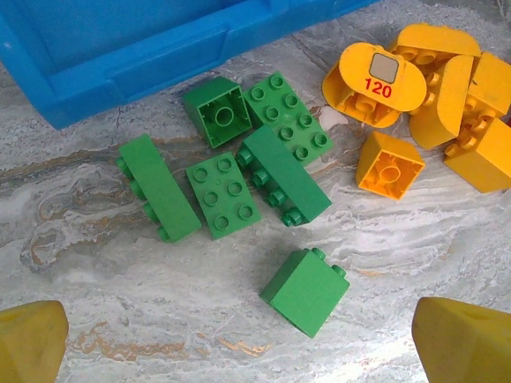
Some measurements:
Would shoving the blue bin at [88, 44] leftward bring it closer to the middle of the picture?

No.

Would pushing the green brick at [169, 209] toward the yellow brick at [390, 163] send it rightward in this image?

Yes.

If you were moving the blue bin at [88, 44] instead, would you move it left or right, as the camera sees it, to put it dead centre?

Right.

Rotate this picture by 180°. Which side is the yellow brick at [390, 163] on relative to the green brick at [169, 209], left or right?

Left.

